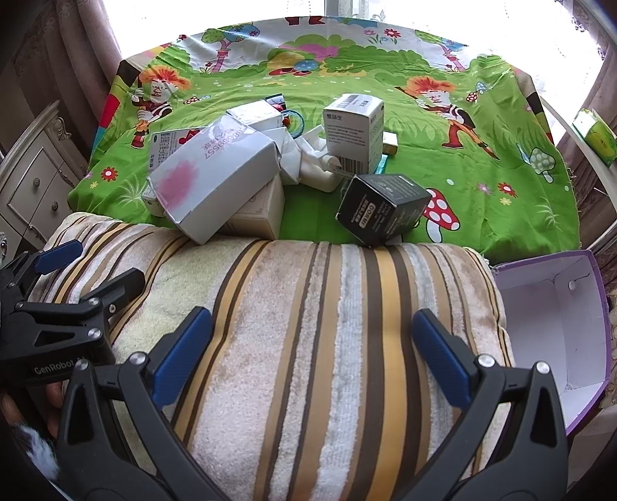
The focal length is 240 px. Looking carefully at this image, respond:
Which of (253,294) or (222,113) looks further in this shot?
(222,113)

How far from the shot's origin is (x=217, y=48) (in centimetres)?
44.1

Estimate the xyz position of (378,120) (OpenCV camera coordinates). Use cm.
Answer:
(5.4, -9.9, 17.4)

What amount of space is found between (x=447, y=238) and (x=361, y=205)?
117 mm

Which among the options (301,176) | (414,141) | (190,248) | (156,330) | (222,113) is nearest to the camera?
(156,330)

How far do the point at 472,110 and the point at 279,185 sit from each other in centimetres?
42.8

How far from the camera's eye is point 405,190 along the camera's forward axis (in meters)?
0.173

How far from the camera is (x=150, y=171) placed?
187 millimetres

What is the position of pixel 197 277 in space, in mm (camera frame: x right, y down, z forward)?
(-65, 21, 121)

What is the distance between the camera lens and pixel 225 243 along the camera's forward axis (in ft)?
0.506

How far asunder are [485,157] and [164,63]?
0.693 meters

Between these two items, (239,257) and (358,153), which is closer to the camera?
(239,257)

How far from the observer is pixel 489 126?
1.000 feet

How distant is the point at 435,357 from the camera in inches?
3.04

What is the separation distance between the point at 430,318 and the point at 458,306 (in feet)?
0.106

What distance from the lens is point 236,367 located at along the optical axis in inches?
3.27

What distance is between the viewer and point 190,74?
0.415 metres

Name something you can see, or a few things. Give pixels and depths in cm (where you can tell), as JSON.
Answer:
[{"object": "black box", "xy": [382, 210], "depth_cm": 15.2}, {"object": "white barcode box", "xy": [353, 129], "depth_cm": 17.1}, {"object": "green packet", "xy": [594, 131]}, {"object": "pink blotch", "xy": [179, 182], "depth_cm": 14.6}, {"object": "cream box", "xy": [258, 214], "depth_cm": 17.4}]
